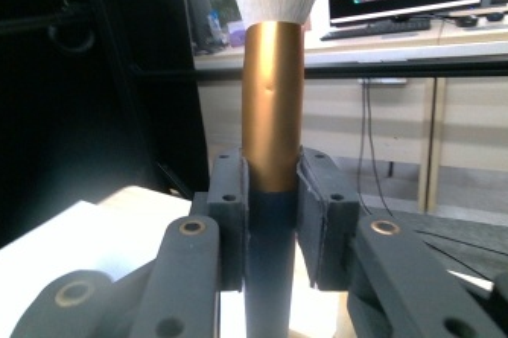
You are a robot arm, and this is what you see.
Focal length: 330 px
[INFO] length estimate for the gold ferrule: 2 inches.
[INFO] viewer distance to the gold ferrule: 4 inches.
